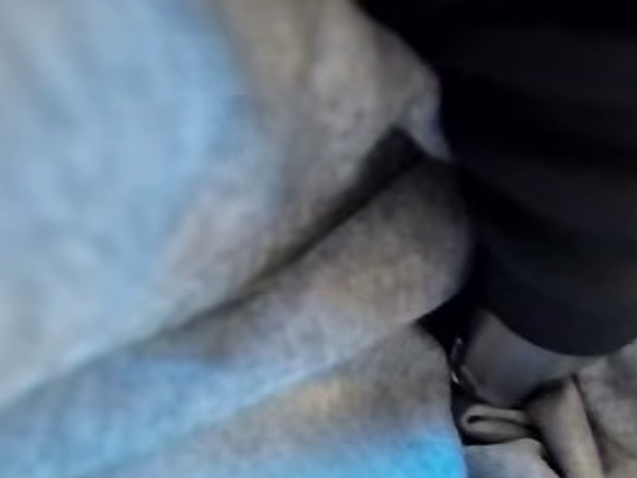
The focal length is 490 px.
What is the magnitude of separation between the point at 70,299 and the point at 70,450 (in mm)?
20

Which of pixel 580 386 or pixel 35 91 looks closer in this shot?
pixel 35 91

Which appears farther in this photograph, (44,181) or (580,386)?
(580,386)

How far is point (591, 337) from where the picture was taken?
66 millimetres

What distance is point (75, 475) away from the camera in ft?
0.206

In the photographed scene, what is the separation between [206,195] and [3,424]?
1.54 inches

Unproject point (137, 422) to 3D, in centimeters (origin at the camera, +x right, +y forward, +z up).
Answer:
(-2.5, 6.6, -2.5)

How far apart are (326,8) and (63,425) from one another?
6.5 cm

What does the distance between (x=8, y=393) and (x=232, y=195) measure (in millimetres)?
38

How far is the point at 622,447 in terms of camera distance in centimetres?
7.8

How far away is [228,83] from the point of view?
2.54 inches

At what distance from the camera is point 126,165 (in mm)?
64

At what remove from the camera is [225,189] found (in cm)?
6.7

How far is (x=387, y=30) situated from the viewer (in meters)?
0.072

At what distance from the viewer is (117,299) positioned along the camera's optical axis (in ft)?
0.211

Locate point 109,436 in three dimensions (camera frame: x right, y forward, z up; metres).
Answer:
(-0.028, 0.064, -0.027)

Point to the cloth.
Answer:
[134,363]
